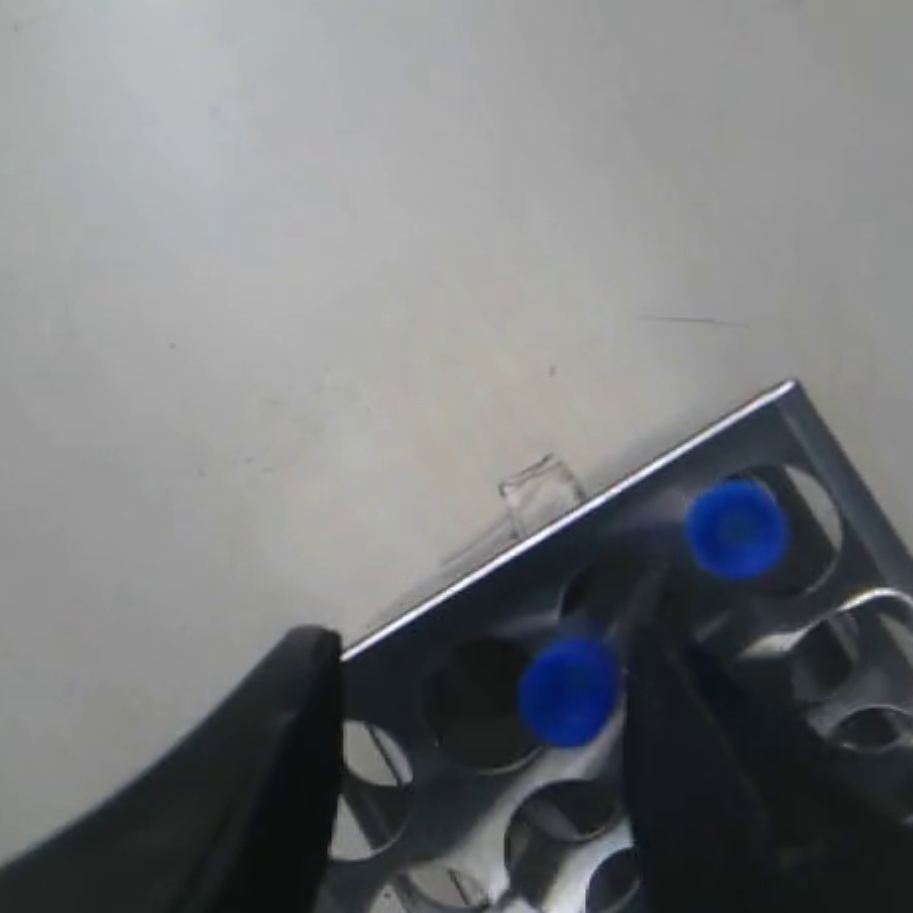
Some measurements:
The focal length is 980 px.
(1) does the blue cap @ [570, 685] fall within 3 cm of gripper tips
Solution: yes
